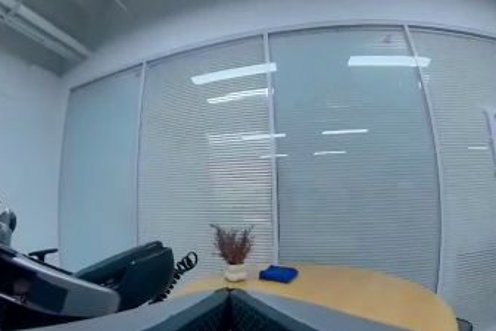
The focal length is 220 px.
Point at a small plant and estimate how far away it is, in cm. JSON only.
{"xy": [234, 244], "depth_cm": 94.3}
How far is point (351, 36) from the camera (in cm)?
129.1
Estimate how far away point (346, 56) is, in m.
1.296
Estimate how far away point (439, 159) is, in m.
1.091
